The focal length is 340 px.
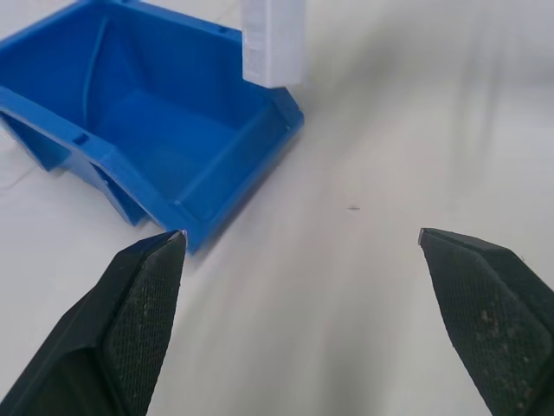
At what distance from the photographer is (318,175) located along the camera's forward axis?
0.788 ft

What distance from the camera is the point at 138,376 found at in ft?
0.223

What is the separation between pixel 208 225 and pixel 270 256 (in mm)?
41

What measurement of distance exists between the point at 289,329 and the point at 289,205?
0.262 feet

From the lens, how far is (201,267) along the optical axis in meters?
0.202

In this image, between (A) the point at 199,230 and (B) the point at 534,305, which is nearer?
(B) the point at 534,305

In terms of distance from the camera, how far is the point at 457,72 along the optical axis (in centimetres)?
31.1

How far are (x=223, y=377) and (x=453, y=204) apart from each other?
178 mm

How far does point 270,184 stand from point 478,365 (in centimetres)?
17.5

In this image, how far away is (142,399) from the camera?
0.226ft

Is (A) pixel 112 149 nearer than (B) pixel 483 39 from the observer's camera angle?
Yes

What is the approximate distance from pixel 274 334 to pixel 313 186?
10.2 centimetres

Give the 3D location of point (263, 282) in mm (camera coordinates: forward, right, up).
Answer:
(197, -8, -42)

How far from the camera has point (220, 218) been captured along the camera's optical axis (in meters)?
0.207

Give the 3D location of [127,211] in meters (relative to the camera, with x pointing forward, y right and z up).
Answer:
(0.217, -0.095, -0.002)

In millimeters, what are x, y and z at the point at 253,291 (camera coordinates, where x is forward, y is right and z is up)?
(194, -13, -47)

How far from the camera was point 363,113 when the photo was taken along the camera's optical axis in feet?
0.913

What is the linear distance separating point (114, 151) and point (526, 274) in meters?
0.164

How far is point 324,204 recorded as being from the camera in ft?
0.746

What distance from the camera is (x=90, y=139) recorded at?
166mm

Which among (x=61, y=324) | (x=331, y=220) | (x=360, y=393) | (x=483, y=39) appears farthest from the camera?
(x=483, y=39)

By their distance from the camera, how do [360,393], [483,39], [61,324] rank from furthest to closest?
[483,39] → [360,393] → [61,324]
